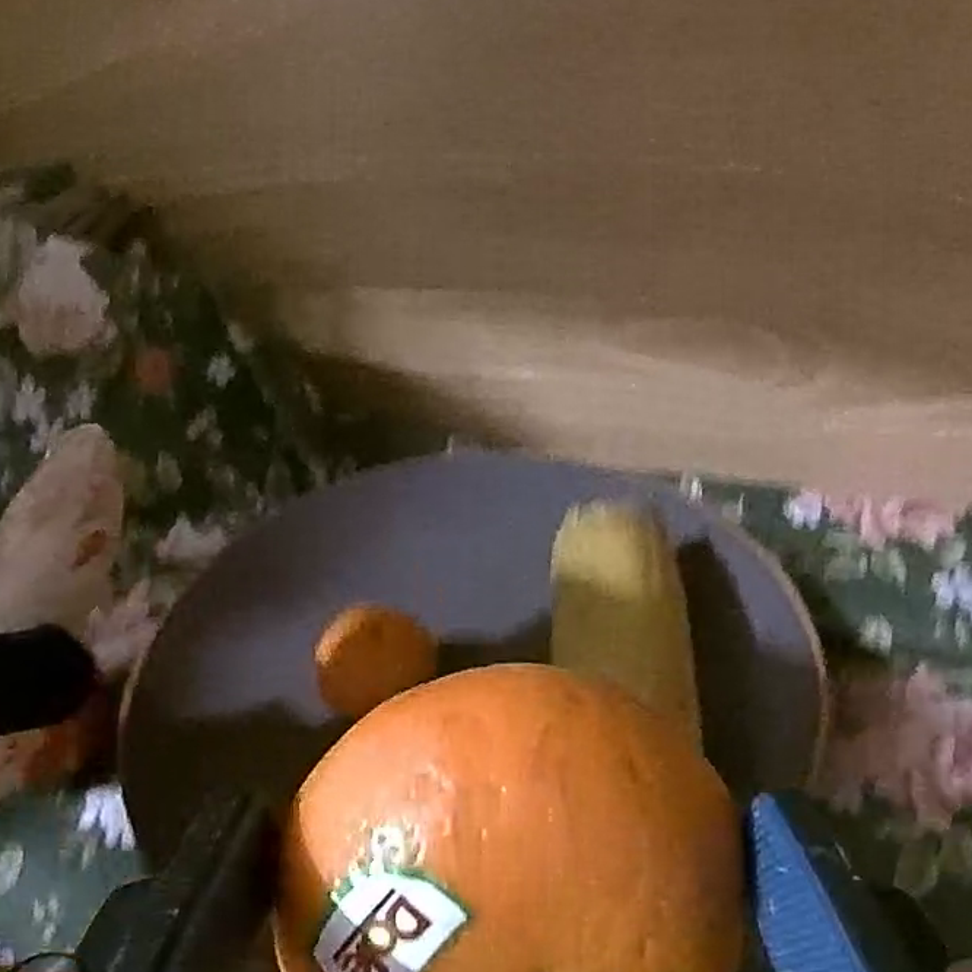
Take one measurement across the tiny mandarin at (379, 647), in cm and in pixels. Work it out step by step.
Real span ≈ 3.1 cm
Endpoints: (318, 682), (420, 626)
Span in pixels = sqrt((420 - 318)^2 + (682 - 626)^2) = 116 px
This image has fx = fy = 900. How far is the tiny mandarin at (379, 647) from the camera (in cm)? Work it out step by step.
Distance from the camera = focal length * real span / span in pixels = 900 * 3.1 / 116 = 24.1 cm
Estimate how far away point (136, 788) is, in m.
0.217
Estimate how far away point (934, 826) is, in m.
0.209
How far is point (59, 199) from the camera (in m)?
0.322
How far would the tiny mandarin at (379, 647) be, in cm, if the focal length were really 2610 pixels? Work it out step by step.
Distance from the camera = focal length * real span / span in pixels = 2610 * 3.1 / 116 = 69.8 cm
